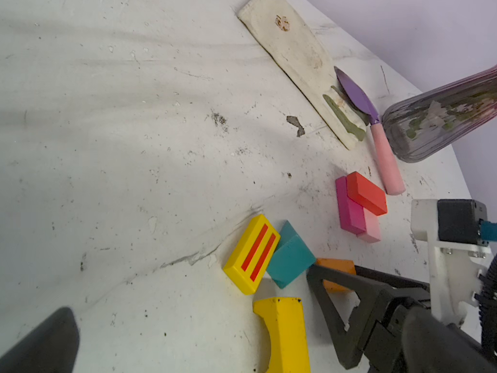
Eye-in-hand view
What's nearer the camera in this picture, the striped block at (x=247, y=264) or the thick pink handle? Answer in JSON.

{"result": "striped block"}

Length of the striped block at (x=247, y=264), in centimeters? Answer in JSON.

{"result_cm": 5.8}

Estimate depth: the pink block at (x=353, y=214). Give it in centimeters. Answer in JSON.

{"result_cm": 38.5}

